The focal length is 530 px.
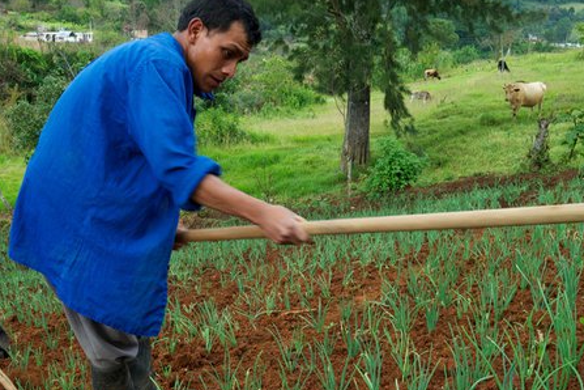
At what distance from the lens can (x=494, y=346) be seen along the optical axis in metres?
2.02

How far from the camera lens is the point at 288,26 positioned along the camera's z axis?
11552 millimetres

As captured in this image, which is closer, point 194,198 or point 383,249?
point 194,198

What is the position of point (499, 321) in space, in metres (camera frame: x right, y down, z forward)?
(1.00, 0.61, 2.50)

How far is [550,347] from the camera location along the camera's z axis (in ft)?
7.27

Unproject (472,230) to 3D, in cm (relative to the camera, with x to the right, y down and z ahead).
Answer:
(139, 29, 409)

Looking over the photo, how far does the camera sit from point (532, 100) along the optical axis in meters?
13.8

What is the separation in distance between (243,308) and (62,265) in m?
1.60

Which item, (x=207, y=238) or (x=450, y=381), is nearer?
(x=450, y=381)

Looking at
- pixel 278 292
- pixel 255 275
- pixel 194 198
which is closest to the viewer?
pixel 194 198

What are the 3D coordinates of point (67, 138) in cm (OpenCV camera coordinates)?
(-89, -22, 215)

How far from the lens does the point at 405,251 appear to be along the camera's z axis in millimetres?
3967

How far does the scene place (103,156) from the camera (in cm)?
208

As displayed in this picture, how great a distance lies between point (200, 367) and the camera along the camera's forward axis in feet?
9.50

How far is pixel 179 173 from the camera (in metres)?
1.79

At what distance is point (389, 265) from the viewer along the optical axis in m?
3.74

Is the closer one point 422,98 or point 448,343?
point 448,343

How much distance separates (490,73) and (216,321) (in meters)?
26.0

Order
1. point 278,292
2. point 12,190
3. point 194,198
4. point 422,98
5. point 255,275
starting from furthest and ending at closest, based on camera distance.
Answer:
point 422,98 > point 12,190 > point 255,275 > point 278,292 > point 194,198

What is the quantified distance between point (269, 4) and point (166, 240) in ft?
30.2

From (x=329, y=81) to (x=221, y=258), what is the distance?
21.4ft

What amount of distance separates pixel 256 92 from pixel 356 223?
2825cm

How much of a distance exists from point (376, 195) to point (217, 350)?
7.58 m
